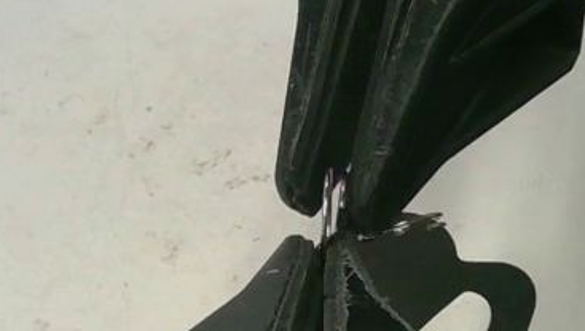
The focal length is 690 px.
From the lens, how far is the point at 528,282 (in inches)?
14.05

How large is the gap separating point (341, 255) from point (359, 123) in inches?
1.26

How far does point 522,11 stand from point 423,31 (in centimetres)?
3.7

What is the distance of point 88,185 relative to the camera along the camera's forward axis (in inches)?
18.50

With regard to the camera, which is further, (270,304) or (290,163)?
(290,163)

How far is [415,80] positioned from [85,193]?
1.207 ft

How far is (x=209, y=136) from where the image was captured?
1.596 feet

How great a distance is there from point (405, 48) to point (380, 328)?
2.53 inches

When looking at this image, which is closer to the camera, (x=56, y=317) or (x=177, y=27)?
(x=56, y=317)

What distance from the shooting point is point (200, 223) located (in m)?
0.427

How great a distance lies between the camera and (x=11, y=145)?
51.4 cm

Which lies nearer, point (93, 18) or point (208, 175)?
point (208, 175)

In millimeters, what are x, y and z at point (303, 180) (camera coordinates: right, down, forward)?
(3, 3, 147)

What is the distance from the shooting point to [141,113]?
0.517m

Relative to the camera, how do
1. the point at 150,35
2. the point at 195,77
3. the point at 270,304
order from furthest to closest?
the point at 150,35
the point at 195,77
the point at 270,304

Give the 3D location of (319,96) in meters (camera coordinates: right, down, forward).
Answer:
(0.006, -0.015, 0.146)

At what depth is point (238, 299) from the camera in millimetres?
106

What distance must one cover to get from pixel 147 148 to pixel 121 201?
0.164 feet

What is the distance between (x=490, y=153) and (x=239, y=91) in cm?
19.2

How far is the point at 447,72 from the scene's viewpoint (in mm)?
141

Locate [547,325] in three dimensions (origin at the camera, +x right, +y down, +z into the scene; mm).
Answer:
(129, 81, 338)

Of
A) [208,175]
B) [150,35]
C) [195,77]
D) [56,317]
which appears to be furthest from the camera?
[150,35]

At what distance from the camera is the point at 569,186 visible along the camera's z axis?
39.9cm
